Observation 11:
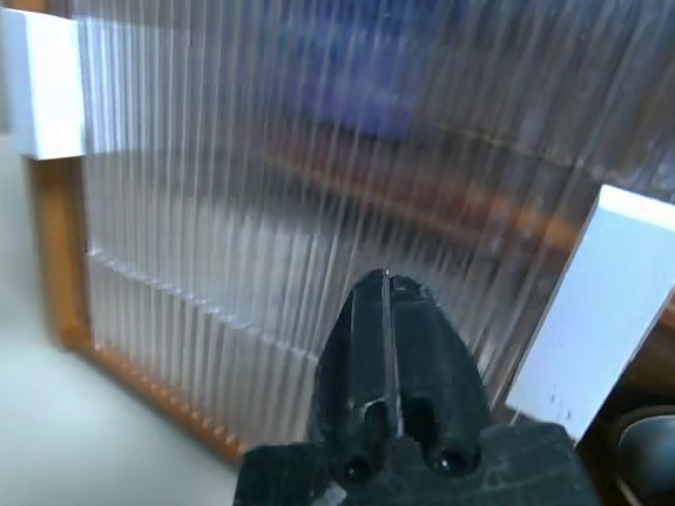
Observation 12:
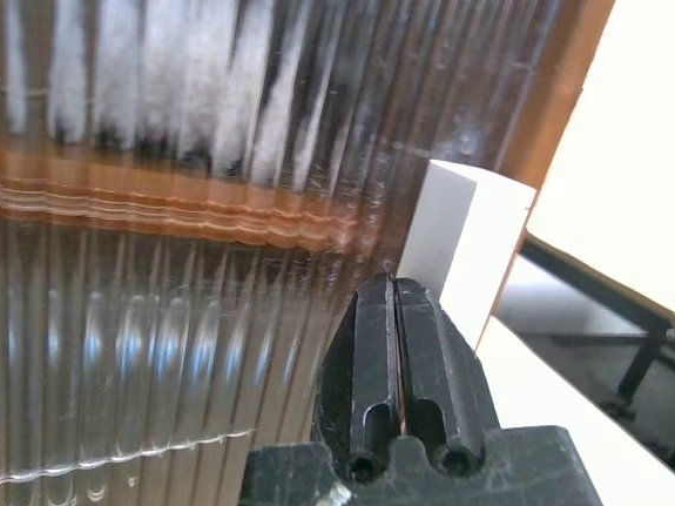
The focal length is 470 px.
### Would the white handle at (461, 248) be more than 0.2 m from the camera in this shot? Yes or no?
No

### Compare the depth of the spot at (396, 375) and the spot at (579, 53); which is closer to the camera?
The spot at (396, 375).

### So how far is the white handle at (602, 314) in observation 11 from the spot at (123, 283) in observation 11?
My estimate is 0.184 m.

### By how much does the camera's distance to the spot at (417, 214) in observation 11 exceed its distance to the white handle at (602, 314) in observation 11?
Something like 0.028 m.

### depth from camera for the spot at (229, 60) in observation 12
The depth is 0.103 m.

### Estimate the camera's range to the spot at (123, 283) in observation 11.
Close to 0.203 m.

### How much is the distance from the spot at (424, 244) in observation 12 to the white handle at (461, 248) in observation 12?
Roughly 0.012 m in a straight line.

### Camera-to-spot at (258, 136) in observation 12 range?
Looks like 0.114 m.

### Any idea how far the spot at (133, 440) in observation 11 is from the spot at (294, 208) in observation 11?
Roughly 0.155 m in a straight line.

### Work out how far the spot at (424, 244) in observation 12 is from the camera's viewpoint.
About 0.117 m from the camera.

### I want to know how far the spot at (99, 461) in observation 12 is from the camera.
Around 0.140 m.

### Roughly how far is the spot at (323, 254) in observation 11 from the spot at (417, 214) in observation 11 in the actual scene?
The distance is about 0.036 m.

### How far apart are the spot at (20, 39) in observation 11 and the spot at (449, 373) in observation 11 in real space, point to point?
I get 0.177 m.

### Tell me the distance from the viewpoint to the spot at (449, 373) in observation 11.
Its depth is about 0.072 m.

